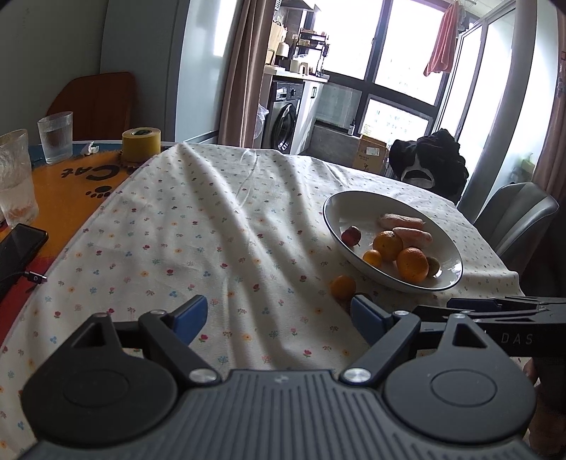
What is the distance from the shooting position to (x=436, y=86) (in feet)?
6.694

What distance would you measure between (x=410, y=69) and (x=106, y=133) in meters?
2.725

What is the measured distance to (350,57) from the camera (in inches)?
89.90

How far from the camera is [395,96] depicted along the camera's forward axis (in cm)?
228.3

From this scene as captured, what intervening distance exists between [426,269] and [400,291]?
4.0cm

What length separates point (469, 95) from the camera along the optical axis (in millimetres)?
1363

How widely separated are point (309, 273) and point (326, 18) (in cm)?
306.4

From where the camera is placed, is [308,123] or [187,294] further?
[308,123]

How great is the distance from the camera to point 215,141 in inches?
46.66

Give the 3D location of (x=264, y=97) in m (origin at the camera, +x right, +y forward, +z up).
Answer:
(-0.092, 1.491, 0.867)

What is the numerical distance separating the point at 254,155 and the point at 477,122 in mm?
1683

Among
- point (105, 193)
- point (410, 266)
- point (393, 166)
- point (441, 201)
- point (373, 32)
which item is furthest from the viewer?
point (373, 32)

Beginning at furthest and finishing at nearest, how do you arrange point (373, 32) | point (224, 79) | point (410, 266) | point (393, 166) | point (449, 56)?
1. point (373, 32)
2. point (449, 56)
3. point (393, 166)
4. point (224, 79)
5. point (410, 266)

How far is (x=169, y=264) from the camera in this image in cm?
24.7

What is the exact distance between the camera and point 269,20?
0.967m

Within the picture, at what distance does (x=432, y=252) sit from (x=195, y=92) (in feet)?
3.253

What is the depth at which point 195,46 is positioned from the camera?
2.486ft

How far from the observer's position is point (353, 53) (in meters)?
2.243

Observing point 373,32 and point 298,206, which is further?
point 373,32

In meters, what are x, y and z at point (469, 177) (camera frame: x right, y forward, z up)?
(1.069, 1.169, 0.327)

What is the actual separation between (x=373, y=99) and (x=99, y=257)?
290.9 centimetres

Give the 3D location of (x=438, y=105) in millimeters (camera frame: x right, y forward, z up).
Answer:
(1636, 2106, 1337)

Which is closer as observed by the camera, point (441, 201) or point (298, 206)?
point (298, 206)
